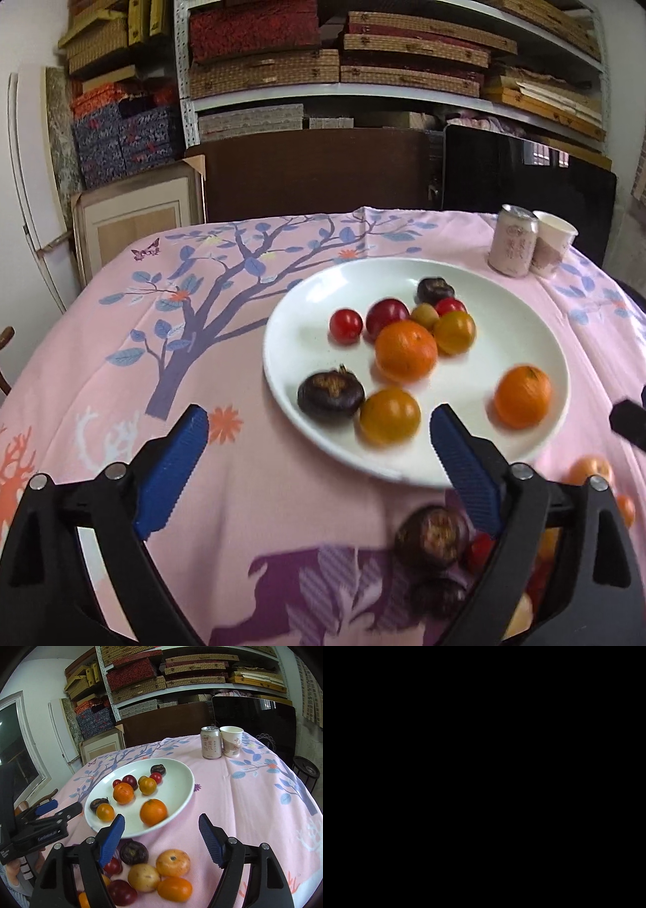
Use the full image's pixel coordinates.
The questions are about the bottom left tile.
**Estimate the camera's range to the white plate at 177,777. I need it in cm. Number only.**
28.7

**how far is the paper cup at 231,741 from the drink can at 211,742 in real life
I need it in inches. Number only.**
2.4

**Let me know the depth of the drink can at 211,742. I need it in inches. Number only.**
12.4

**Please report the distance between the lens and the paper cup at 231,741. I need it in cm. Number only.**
29.2

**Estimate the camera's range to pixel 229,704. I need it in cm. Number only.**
72.7

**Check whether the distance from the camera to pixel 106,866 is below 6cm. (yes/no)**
No

